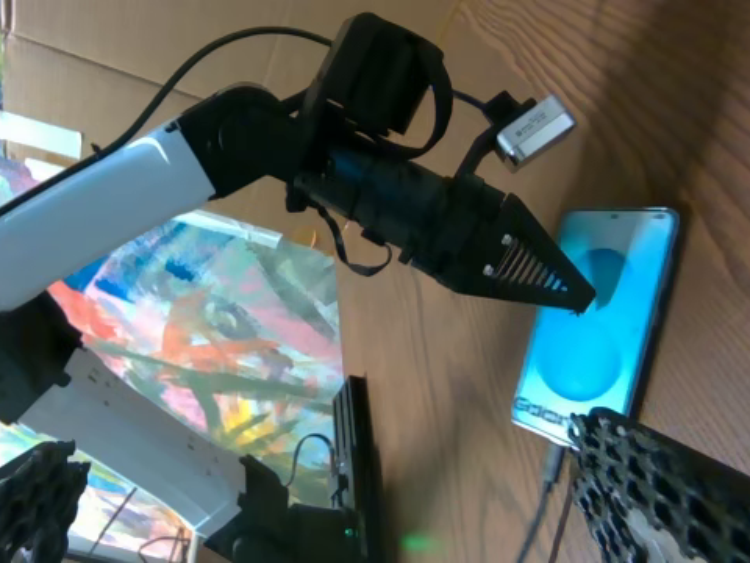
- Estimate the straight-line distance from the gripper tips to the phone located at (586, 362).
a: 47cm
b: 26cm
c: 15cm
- b: 26cm
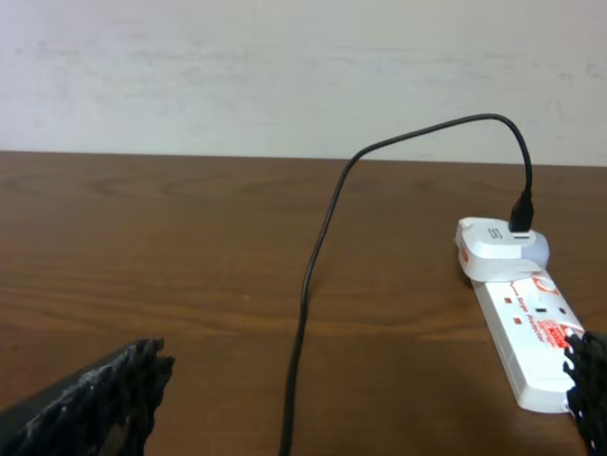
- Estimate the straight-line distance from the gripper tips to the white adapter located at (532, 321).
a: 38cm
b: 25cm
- b: 25cm
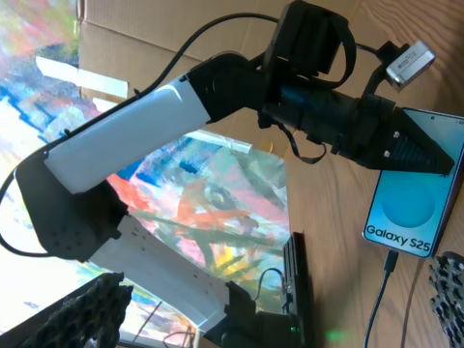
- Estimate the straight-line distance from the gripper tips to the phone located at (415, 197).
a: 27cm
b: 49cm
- a: 27cm
